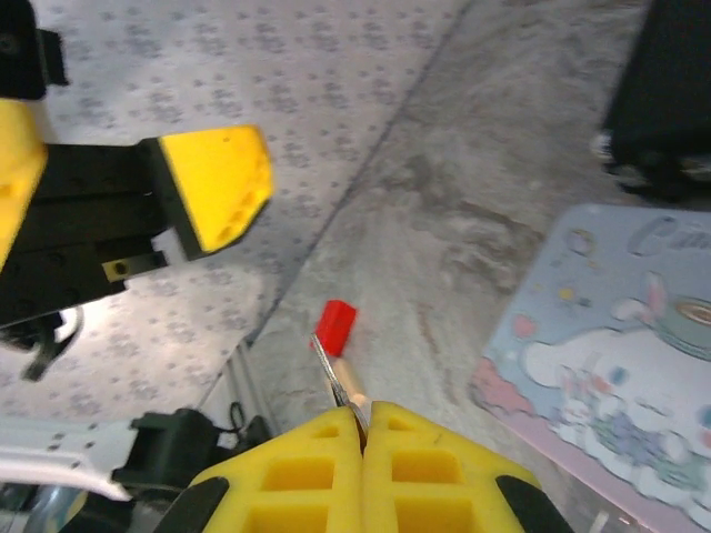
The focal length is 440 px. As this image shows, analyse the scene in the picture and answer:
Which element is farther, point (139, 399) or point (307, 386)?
point (139, 399)

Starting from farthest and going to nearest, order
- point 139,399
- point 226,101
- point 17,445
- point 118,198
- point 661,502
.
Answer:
point 139,399 > point 226,101 > point 17,445 > point 118,198 > point 661,502

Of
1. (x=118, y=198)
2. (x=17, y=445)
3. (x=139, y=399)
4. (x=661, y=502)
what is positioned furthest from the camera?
(x=139, y=399)

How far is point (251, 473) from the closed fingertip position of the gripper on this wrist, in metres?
0.033

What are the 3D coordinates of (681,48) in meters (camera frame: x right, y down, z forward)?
(0.193, -0.130, 0.256)

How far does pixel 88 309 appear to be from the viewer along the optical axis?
25.49 inches

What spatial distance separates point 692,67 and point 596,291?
0.148 meters

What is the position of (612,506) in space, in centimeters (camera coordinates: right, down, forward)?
(13.6, 12.8, 22.8)

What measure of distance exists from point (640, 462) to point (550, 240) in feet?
0.406

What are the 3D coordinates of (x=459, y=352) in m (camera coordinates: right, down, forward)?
(0.085, 0.071, 0.362)

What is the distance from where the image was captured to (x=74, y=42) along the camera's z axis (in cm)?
55.4

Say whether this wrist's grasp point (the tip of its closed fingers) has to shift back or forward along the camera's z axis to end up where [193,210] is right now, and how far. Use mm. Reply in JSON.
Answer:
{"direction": "forward", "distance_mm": 106}

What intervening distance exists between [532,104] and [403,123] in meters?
0.259

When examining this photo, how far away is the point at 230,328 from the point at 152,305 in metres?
0.130

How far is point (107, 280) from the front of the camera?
185mm

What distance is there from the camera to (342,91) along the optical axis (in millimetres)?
707

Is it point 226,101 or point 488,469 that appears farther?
point 226,101

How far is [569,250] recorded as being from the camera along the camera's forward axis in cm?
23.6

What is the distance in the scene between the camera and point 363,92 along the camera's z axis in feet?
2.367

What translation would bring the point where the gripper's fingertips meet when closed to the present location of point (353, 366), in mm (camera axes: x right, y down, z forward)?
(-4, 72, 372)

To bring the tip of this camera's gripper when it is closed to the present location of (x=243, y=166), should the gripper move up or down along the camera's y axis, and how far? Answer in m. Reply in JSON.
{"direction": "up", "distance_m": 0.078}

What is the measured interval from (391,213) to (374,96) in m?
0.273

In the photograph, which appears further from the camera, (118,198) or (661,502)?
(118,198)

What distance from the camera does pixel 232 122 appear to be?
656 millimetres

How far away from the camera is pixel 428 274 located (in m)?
0.444

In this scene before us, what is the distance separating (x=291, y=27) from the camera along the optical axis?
0.650 metres

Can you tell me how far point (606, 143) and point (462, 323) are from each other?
0.580ft
